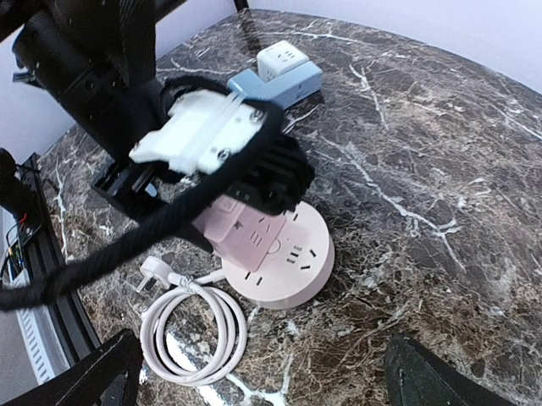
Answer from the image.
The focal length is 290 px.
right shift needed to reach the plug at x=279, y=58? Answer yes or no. Yes
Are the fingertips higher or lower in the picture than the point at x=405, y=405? In the picture, the fingertips appear higher than the point at x=405, y=405.
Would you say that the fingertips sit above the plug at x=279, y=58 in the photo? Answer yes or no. No.
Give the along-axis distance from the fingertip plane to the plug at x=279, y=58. Around 14.5 in to go.
